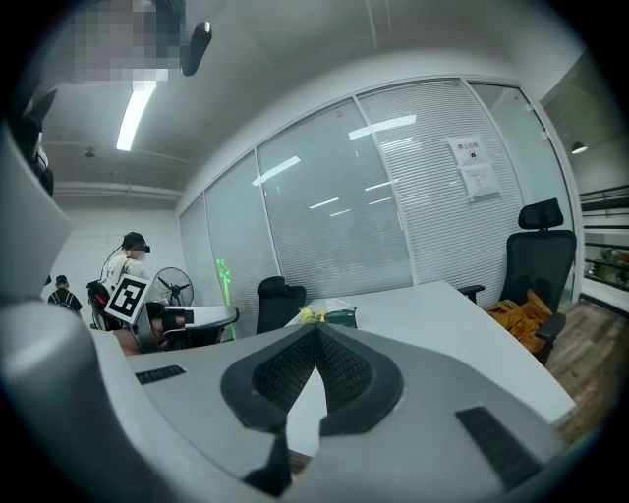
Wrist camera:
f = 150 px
> Guess how far point (301, 130) is from the lens.
Approximately 113.4 cm.
> What depth does the camera see point (183, 297) at?
Approximately 188.3 cm.
> Which is closest to the camera between point (308, 195) and point (355, 178)?
Point (355, 178).
> Which is further off, point (260, 145) or point (340, 307)?
Point (260, 145).
> Depth reading at point (307, 226)?
Approximately 119.9 cm.
> Distance of point (307, 226) relative to point (260, 145)?
Approximately 103.8 cm.
